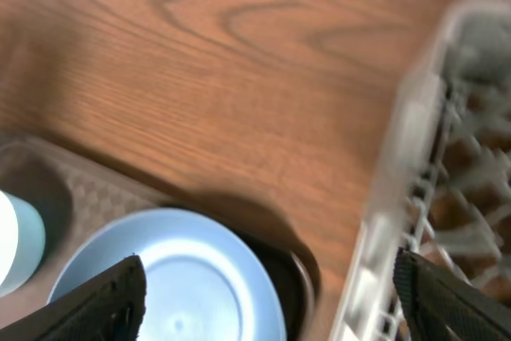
The left-right offset of the light-blue bowl near (210, 301) with respect to the end effector is 5.2 centimetres left.
Measured from the fingertips, the pale rounded cup near (19, 244) is 29.2 centimetres away.
Counting only the direction the gripper points, the light-blue bowl near (210, 301) is ahead of the jaw tips by 13.4 centimetres.
In the wrist view, the vertical jog that puts the tool tip in line with the light-blue bowl near (210, 301) is 15.8 centimetres down.
